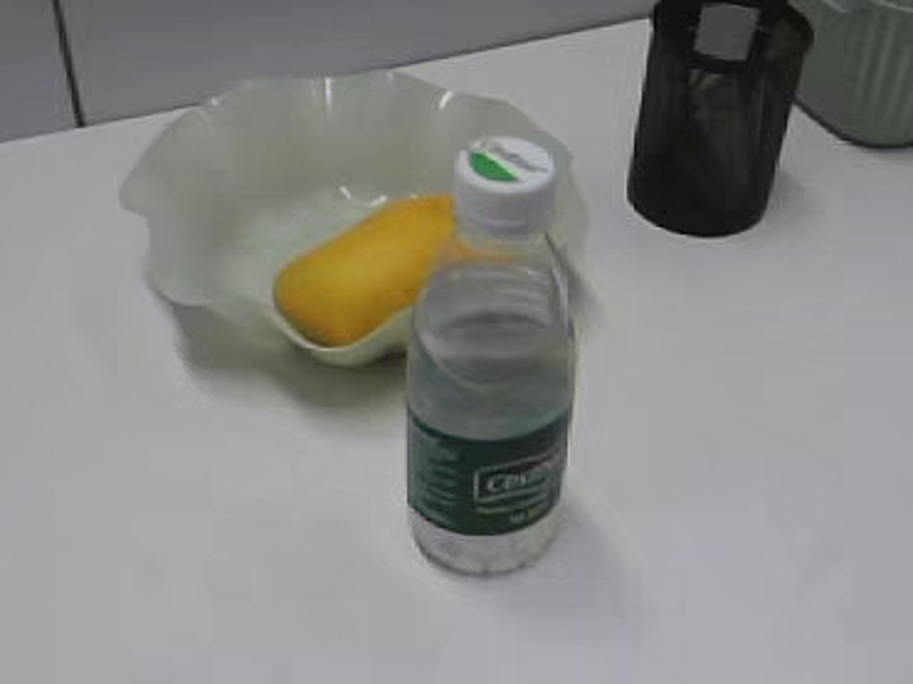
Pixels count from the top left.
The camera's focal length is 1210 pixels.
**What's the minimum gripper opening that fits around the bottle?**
0.055 metres

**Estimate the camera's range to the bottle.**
0.396 metres

